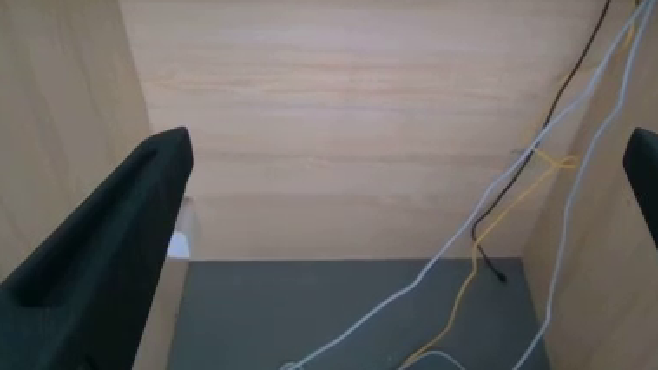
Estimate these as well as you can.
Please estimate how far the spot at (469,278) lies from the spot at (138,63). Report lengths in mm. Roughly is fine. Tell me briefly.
About 763 millimeters, straight-line.
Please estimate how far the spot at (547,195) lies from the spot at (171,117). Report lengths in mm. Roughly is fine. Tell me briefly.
About 696 millimeters, straight-line.
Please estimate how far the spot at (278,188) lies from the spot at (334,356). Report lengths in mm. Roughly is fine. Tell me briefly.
About 335 millimeters, straight-line.
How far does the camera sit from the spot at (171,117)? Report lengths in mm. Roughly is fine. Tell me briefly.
I'd say 898 millimeters.
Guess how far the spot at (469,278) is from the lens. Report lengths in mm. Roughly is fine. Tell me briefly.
Depth: 1174 millimeters.
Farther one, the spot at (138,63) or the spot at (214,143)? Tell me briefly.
Looks like the spot at (214,143).
